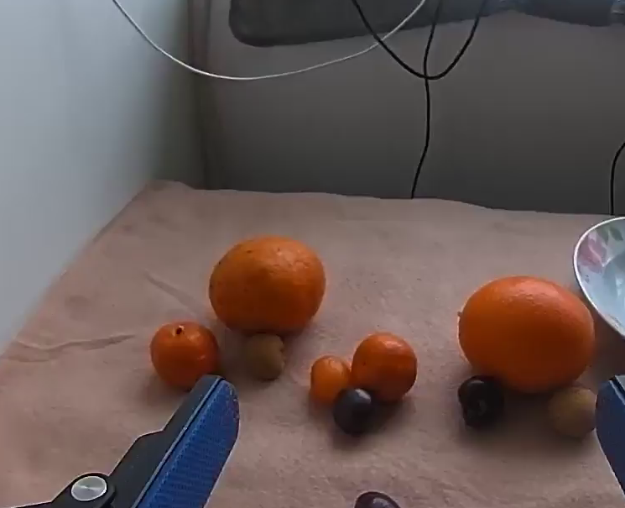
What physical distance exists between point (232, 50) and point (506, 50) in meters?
0.302

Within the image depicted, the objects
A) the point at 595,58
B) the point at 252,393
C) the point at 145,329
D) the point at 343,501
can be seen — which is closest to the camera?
the point at 343,501

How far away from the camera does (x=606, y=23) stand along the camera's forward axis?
44.1cm

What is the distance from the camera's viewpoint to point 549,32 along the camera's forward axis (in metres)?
0.461

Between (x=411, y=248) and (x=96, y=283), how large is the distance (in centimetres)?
24.3

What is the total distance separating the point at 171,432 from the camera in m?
0.095

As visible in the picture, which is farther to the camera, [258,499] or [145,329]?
[145,329]

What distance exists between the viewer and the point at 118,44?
0.410 metres

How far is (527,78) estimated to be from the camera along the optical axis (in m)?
0.491

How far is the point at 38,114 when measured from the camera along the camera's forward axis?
32.2 centimetres

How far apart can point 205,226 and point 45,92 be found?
0.175 metres

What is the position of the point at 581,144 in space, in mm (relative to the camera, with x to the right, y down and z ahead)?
(300, -124, 515)

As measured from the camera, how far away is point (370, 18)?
1.629ft

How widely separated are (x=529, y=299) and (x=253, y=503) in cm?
17.3

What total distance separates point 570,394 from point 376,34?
16.17 inches

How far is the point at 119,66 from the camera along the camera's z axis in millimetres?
420

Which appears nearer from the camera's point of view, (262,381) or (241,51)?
(262,381)

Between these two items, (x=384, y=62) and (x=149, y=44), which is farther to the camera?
(x=384, y=62)

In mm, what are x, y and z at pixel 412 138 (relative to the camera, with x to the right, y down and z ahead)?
(108, -128, 552)

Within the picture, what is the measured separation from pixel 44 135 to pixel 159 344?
0.591 feet

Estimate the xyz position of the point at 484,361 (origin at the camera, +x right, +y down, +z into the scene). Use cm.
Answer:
(8.8, 5.7, 25.5)

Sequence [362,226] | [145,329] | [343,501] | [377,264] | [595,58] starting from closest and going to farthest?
[343,501]
[145,329]
[377,264]
[362,226]
[595,58]

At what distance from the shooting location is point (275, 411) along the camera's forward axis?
0.274 m
